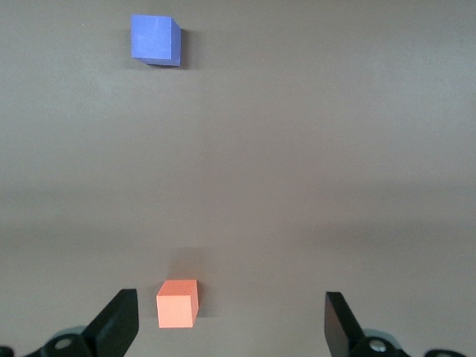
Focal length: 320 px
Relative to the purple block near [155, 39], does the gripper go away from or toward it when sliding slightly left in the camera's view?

toward

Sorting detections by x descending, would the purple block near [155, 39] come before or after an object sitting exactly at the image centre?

after

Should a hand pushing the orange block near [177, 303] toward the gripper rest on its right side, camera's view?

no

